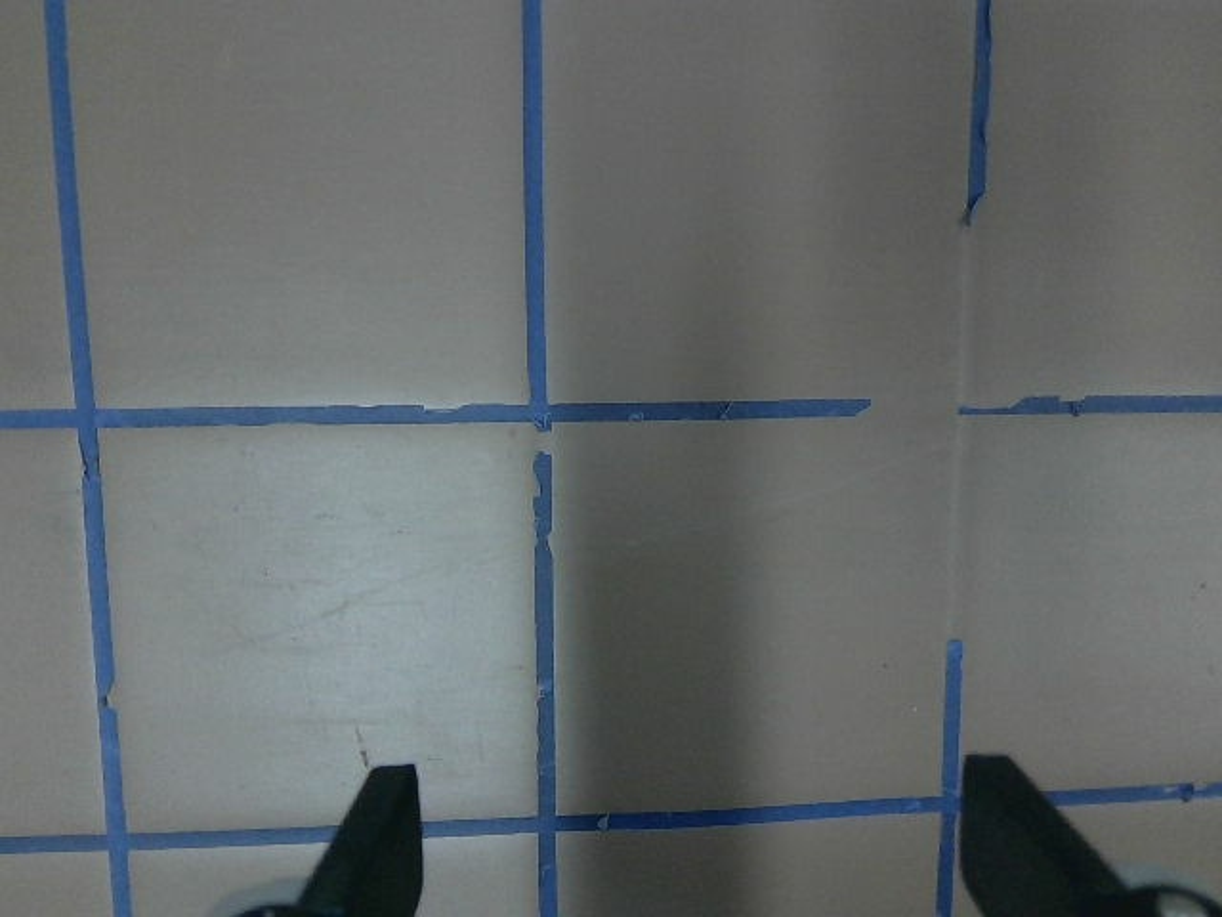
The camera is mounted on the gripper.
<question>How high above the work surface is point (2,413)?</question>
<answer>Roughly 0 millimeters</answer>
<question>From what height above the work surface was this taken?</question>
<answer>Roughly 488 millimeters</answer>
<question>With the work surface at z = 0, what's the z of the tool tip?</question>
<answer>Roughly 338 millimeters</answer>
